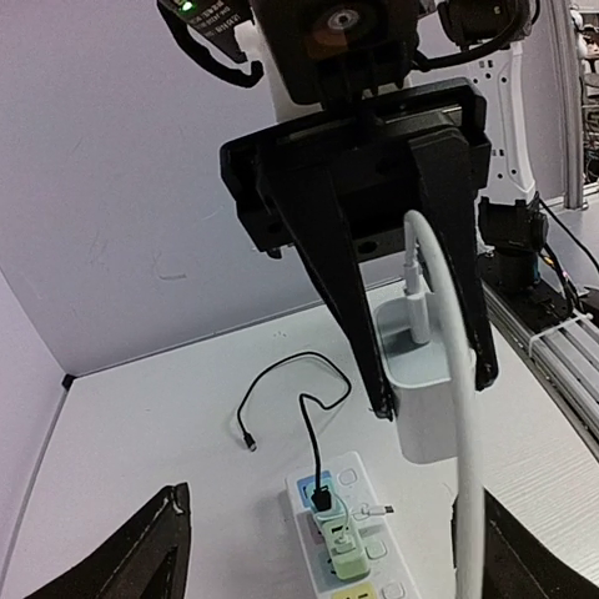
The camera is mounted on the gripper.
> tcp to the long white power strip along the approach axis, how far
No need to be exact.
About 10 centimeters
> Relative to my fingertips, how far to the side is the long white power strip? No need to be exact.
5 centimeters right
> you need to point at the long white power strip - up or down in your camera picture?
Down
